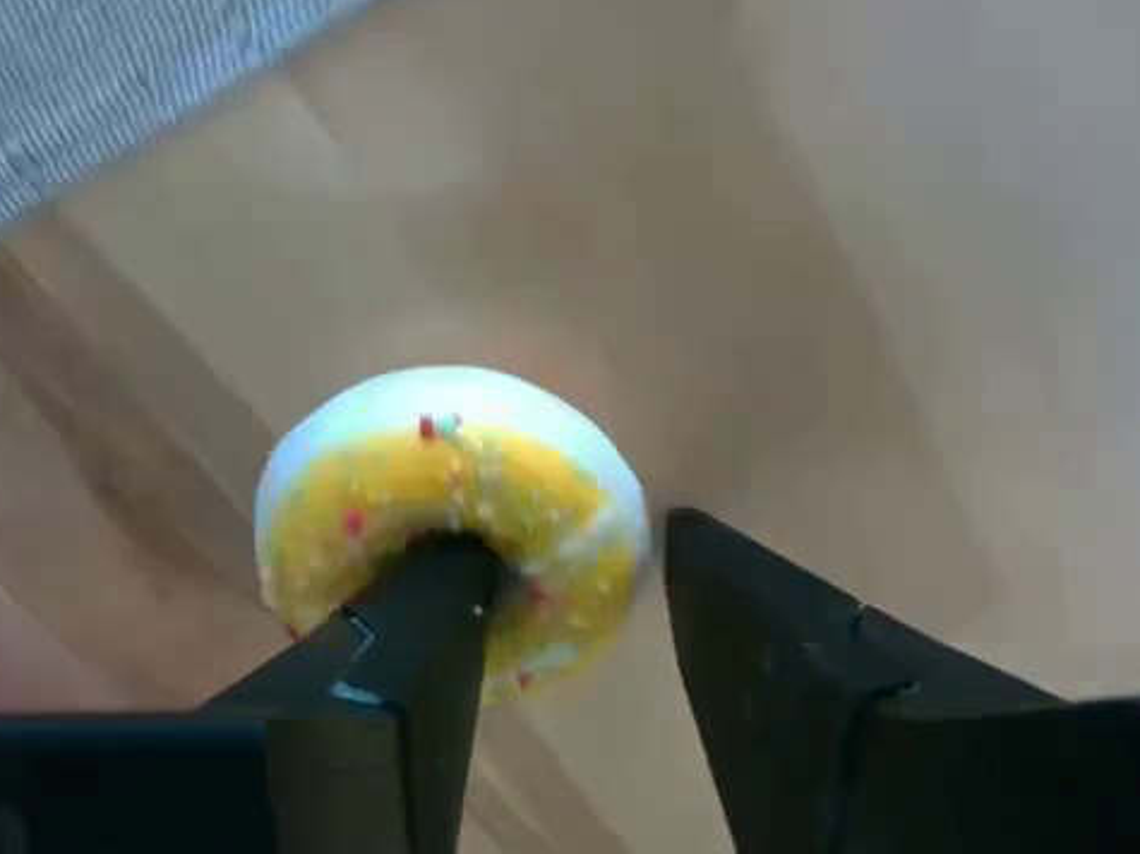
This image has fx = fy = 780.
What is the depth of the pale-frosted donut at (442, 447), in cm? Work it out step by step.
Physical size ≈ 5.0 cm
Edges: (271, 456), (634, 587)
Apparent size = √((634 − 271)² + (587 − 456)²) = 386 px
Distance from the camera = focal length × physical size / apparent size = 780 × 5.0 / 386 = 10.1 cm
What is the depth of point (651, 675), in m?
0.127
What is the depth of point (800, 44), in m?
0.089
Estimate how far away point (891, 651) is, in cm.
6.6
